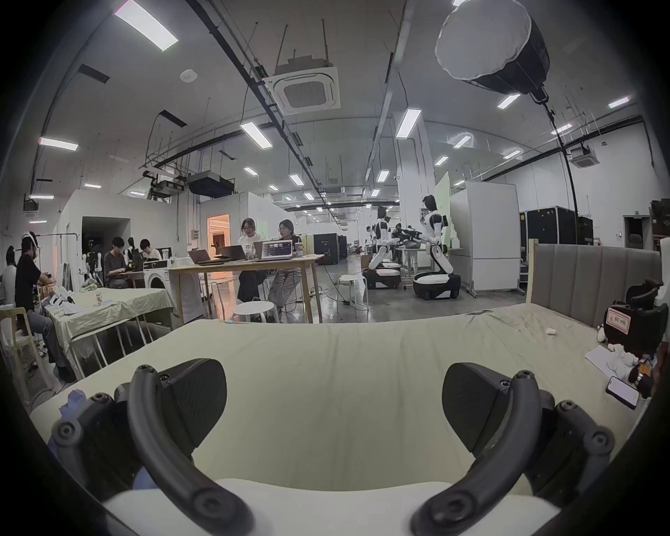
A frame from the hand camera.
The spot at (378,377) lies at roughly 0.5m from the camera.
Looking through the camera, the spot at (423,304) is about 2.5m away.
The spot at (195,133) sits 3.8m from the camera.
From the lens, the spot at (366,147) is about 6.7m away.
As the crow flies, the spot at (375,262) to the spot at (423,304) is 1.3m.
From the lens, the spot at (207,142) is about 3.6m away.
